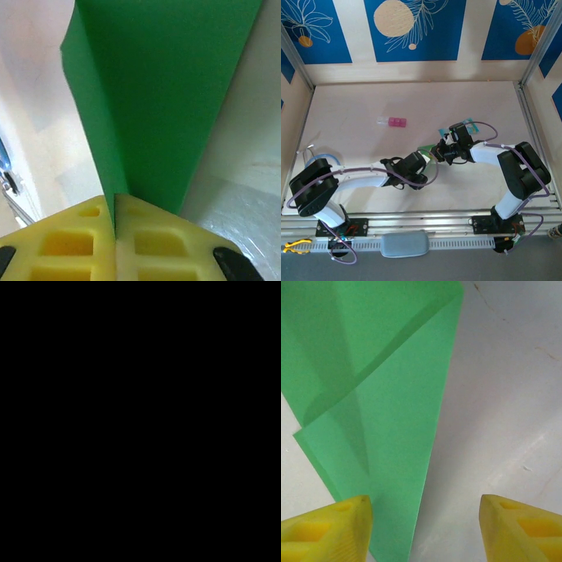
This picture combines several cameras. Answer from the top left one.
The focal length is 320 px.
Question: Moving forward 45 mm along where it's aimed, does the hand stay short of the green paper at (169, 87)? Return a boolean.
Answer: false

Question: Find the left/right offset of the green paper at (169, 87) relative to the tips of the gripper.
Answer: It comes to 19 mm right.

